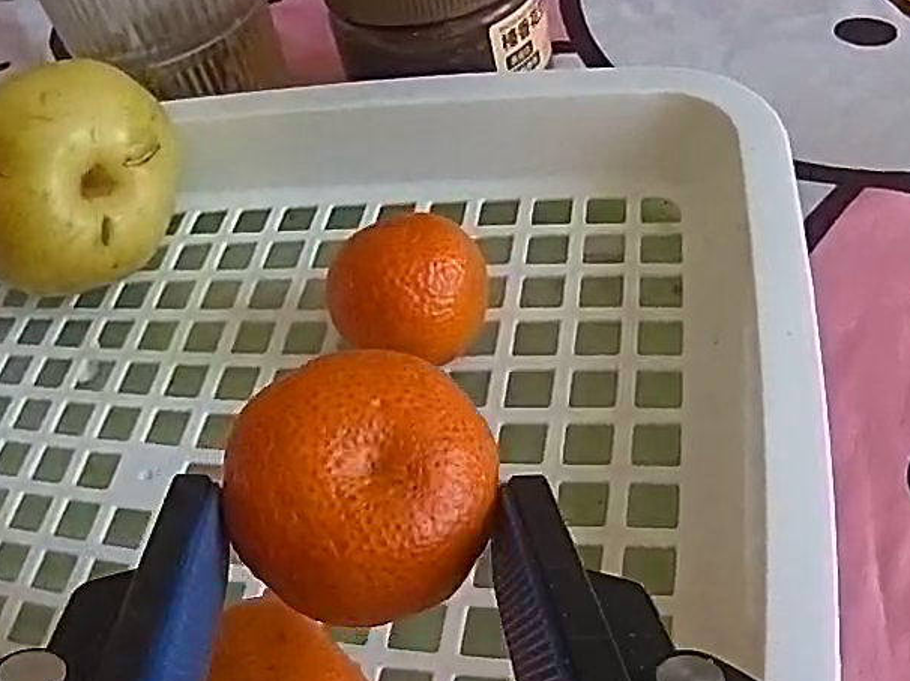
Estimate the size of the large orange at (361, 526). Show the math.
True size ≈ 3.7 cm
Edge pixels: (361, 350), (361, 626)
Size in pixels = 626 - 350 = 276 px
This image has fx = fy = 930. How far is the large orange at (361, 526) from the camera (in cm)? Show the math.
Distance from the camera = focal length × true size / size in pixels = 930 × 3.7 / 276 = 12.5 cm
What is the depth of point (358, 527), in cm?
11.1
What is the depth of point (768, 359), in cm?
17.4
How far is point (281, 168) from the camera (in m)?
0.293
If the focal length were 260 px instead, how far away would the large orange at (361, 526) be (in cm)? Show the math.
Distance from the camera = focal length × true size / size in pixels = 260 × 3.7 / 276 = 3.5 cm
